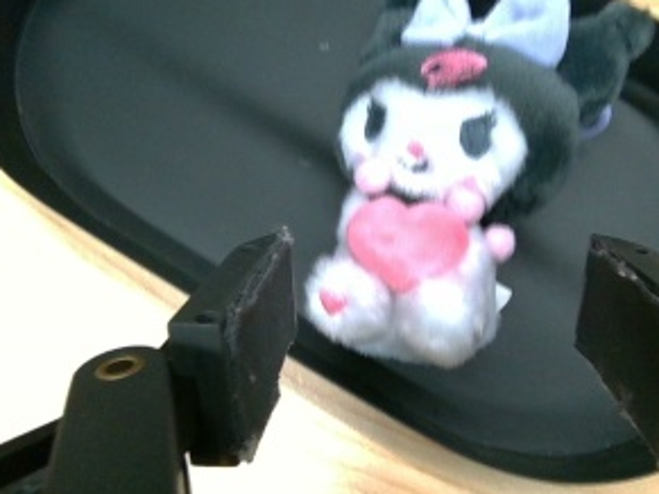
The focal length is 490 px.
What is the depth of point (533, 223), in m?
0.181
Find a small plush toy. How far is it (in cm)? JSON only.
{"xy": [481, 96], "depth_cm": 13.3}
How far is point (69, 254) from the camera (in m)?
0.179
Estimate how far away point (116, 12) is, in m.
0.195
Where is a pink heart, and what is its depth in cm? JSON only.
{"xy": [406, 241], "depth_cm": 12.5}
